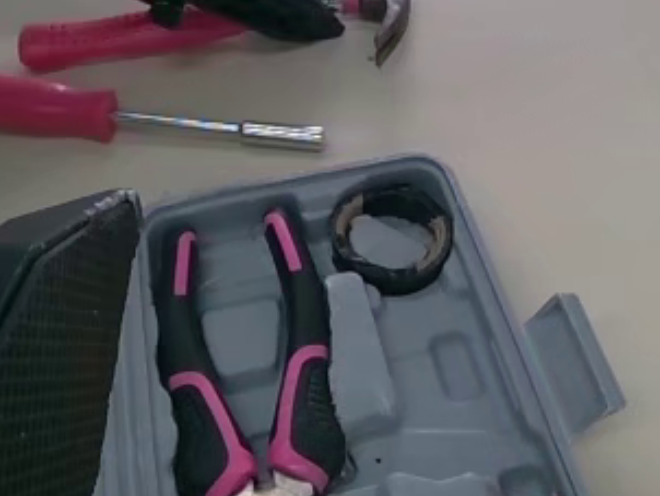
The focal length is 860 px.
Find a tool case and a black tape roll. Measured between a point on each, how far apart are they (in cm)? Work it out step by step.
Tool case: at (464, 407), depth ≈ 26.9 cm
Black tape roll: at (405, 202), depth ≈ 31.3 cm
Difference across the image ≈ 6.3 cm
Depth difference = 31.3 - 26.9 = 4.4 cm
Total distance = √(difference across the image² + depth difference²) = √(6.3² + 4.4²) = 7.7 cm
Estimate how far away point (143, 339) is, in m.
0.27
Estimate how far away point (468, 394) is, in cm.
27.2
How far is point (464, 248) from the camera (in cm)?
29.7
